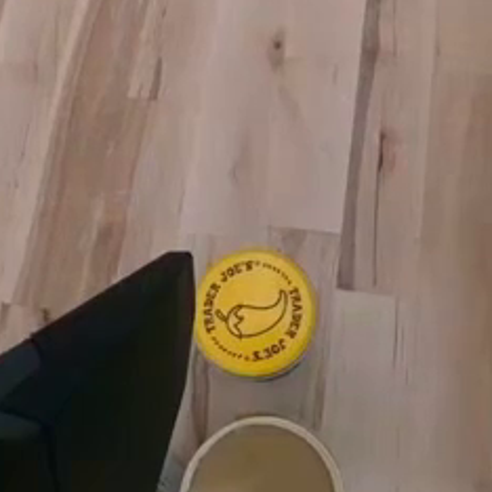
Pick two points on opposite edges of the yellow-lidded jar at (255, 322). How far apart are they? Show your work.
True span ≈ 4.8 cm
Opposite edges: (255, 249), (255, 377)
Apparent span = 377 − 249 = 128 px
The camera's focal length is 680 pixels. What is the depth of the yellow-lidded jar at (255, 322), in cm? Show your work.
Distance from the camera = focal length × true span / apparent span = 680 × 4.8 / 128 = 25.5 cm
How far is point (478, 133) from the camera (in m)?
0.401
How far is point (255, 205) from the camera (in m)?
0.385
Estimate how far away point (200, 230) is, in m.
0.380
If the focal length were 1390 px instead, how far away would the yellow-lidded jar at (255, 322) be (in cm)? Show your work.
Distance from the camera = focal length × true span / apparent span = 1390 × 4.8 / 128 = 52.1 cm
